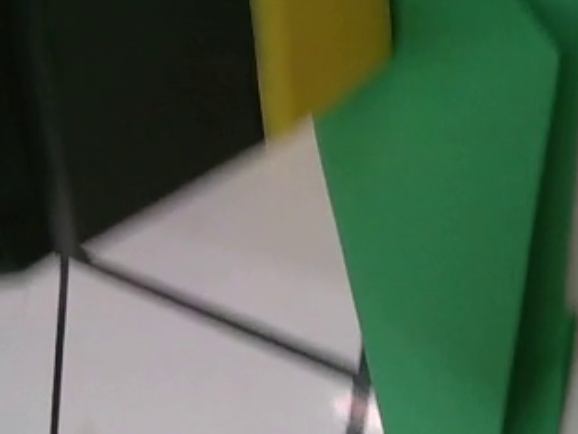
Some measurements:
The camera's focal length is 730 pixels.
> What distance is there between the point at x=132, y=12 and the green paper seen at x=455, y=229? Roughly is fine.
about 7 cm
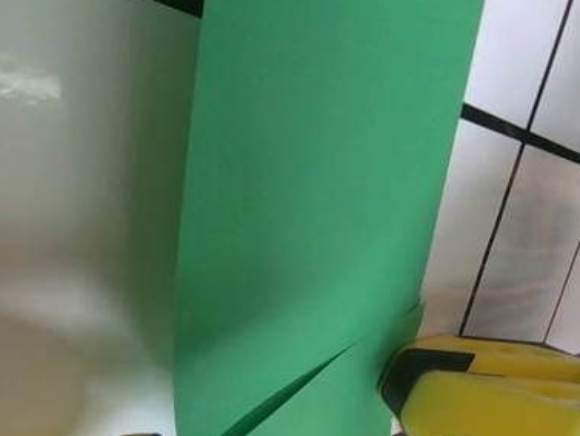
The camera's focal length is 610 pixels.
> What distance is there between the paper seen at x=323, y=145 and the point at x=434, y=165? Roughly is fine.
about 4 cm
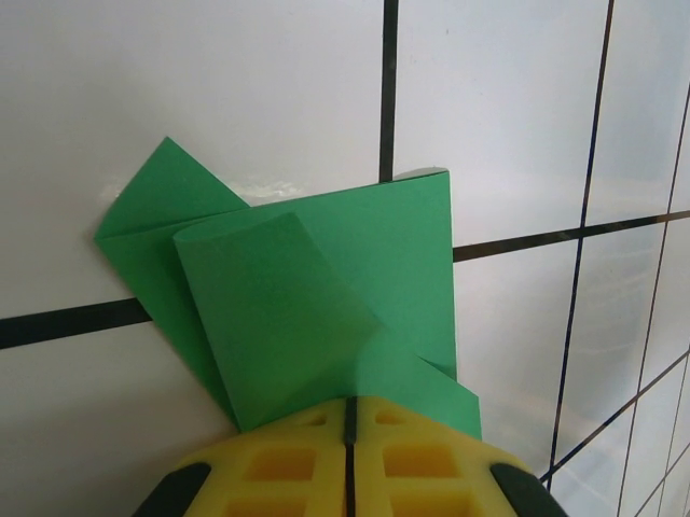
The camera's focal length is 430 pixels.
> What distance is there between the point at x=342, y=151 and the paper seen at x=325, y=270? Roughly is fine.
about 2 cm
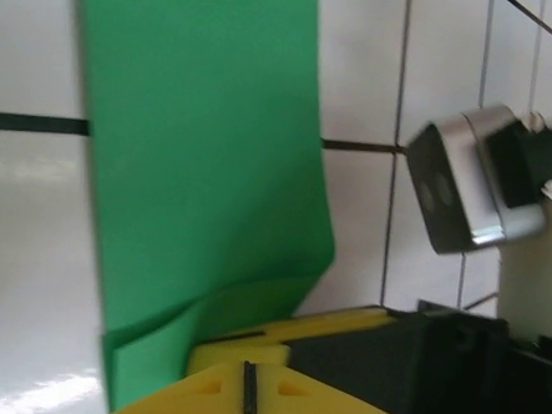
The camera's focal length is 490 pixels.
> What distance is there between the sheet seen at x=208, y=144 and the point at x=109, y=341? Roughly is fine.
about 6 cm
